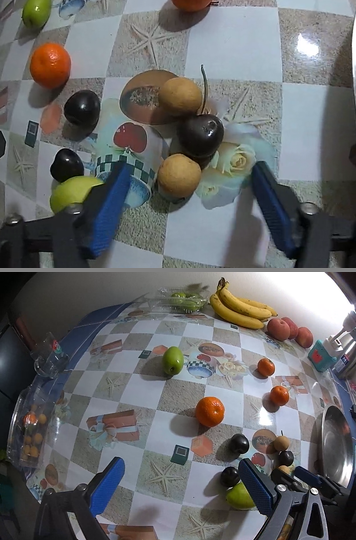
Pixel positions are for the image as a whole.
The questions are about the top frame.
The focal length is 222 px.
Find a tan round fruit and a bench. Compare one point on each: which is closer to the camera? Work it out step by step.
Tan round fruit: pixel (179, 174), depth ≈ 11.7 cm
Bench: pixel (226, 46), depth ≈ 15.1 cm
Depths: 11.7 < 15.1
Answer: tan round fruit
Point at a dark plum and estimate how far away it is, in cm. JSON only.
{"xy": [200, 135], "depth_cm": 12.2}
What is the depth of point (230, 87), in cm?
14.4
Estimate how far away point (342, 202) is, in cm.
10.6
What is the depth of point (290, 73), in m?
0.135
